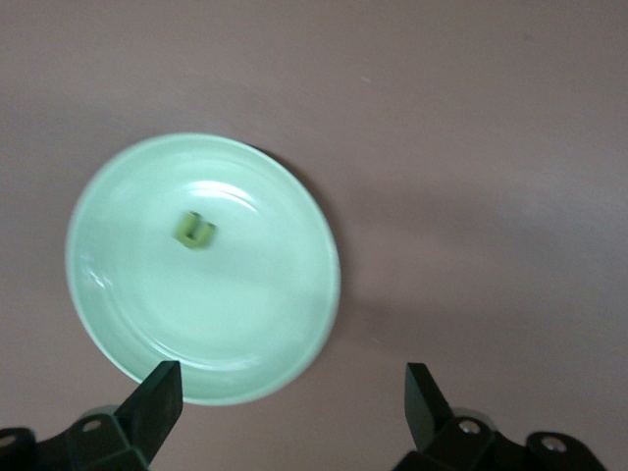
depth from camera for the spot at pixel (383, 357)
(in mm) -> 297 mm, roughly.
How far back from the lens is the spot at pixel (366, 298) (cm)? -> Close to 28.9 cm.
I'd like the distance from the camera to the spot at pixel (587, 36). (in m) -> It's about 0.248 m away.
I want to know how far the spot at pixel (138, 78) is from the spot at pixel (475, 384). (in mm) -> Somewhere around 344 mm.
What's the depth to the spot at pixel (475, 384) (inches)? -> The depth is 11.6 in.
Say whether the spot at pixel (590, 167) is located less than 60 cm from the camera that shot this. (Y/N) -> Y
